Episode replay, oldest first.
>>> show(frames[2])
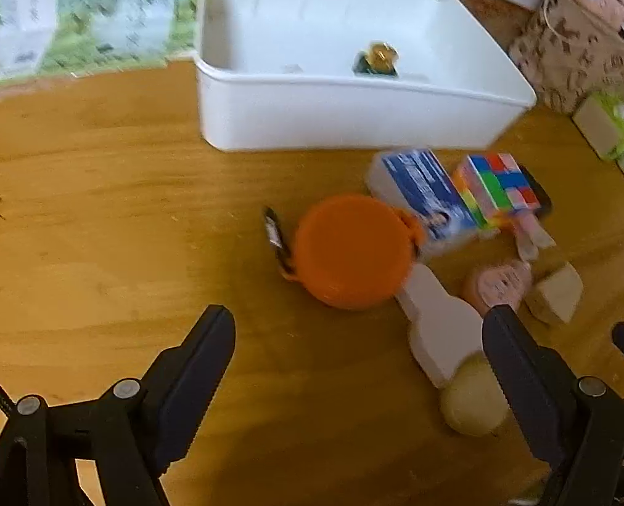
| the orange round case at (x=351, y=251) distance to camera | 9.1 inches |
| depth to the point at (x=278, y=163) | 11.8 inches |
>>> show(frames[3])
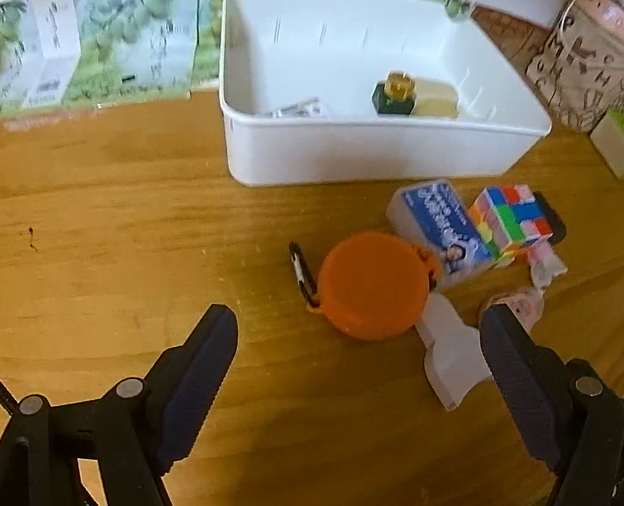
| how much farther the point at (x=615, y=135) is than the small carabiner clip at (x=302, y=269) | 5.2 inches |
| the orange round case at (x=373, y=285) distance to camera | 9.7 inches |
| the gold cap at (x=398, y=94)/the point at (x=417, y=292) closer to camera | The point at (x=417, y=292) |
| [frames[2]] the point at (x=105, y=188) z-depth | 10.1 inches |
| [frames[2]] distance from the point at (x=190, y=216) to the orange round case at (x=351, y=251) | 4.7 inches |
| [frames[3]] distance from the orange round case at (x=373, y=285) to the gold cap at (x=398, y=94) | 8.8 inches |
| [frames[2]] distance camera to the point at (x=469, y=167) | 11.0 inches |
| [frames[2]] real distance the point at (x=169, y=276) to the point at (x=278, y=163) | 5.0 inches |
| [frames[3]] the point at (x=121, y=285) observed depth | 10.1 inches |
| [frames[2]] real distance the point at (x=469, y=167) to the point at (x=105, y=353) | 11.7 inches |
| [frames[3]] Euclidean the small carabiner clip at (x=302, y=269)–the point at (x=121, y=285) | 5.5 inches |
